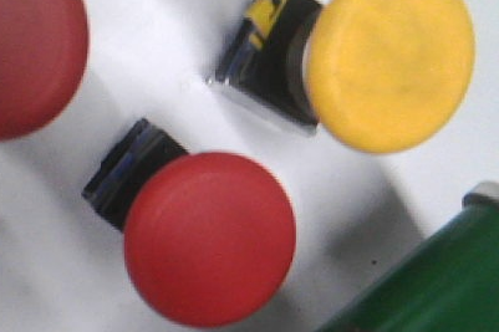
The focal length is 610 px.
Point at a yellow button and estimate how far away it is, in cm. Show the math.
Pixel: (390, 60)
Opposite edges: (307, 59), (473, 59)
Size in pixels = 473 − 307 = 166 px
Real size ≈ 3.7 cm
Depth = focal length × real size / size in pixels = 610 × 3.7 / 166 = 13.6 cm
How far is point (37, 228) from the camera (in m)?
0.195
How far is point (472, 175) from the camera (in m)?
0.225
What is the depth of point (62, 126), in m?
0.190
